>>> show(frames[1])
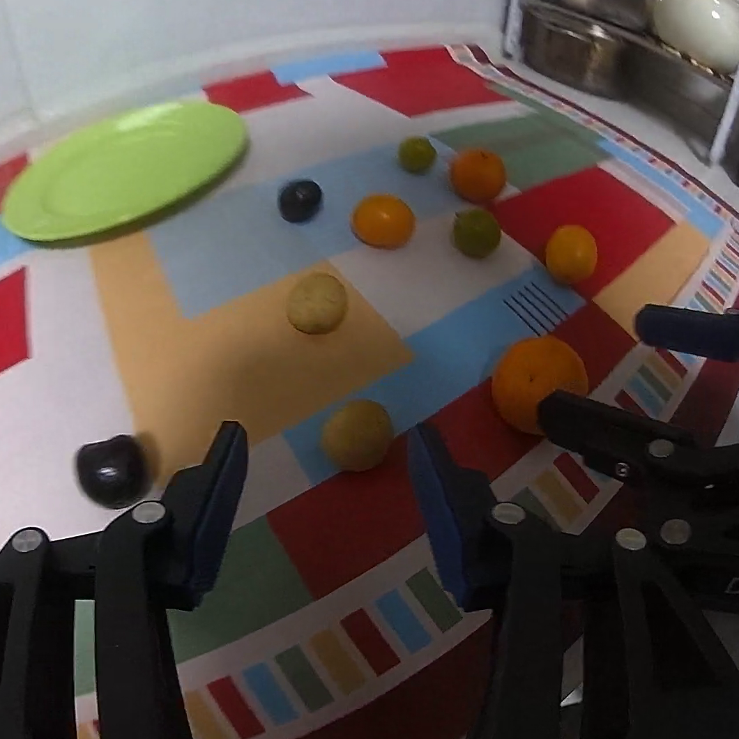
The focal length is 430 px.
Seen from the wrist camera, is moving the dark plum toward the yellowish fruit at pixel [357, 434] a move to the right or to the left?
right
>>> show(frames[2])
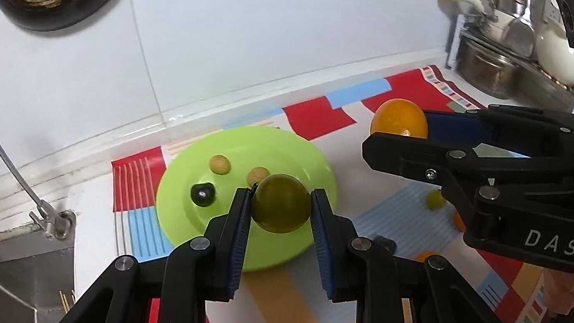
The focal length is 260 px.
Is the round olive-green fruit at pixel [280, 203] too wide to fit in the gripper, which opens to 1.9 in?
no
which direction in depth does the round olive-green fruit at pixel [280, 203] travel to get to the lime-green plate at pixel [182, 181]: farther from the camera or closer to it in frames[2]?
farther
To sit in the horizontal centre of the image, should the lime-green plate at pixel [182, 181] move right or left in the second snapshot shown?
right
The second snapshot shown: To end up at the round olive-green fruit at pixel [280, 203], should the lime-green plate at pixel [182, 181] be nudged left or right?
right
